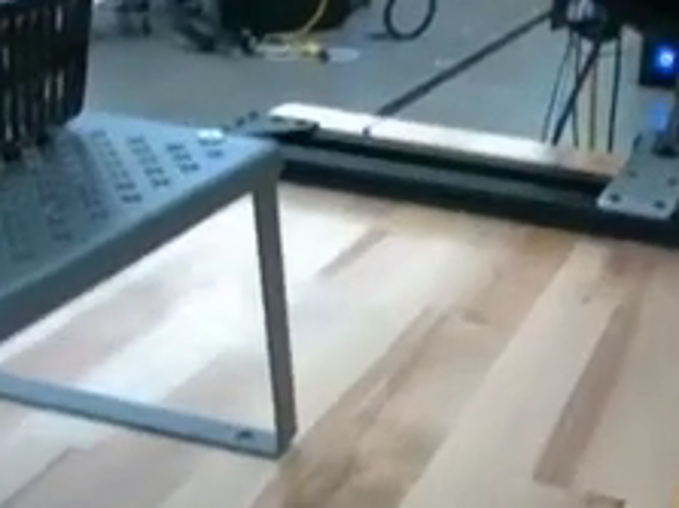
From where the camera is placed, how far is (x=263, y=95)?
4146 millimetres

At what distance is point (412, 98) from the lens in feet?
13.40

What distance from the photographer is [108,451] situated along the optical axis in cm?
45.0

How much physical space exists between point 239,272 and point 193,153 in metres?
0.24

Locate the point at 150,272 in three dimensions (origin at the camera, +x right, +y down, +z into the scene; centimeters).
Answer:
(-10.4, 1.3, 62.0)

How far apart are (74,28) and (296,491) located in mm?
191

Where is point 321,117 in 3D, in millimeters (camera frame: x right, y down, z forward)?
(-10, -117, 906)

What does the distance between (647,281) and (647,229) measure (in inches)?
2.39

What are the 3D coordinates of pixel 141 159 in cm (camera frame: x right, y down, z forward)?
(-6.5, -3.1, 37.6)

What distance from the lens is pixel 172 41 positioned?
4.92m

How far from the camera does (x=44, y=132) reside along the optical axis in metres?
0.39

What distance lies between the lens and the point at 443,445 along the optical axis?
17.38 inches

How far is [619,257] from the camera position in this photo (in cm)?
62.8

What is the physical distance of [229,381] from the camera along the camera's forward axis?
1.644ft

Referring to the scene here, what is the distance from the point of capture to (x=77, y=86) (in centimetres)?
39.6
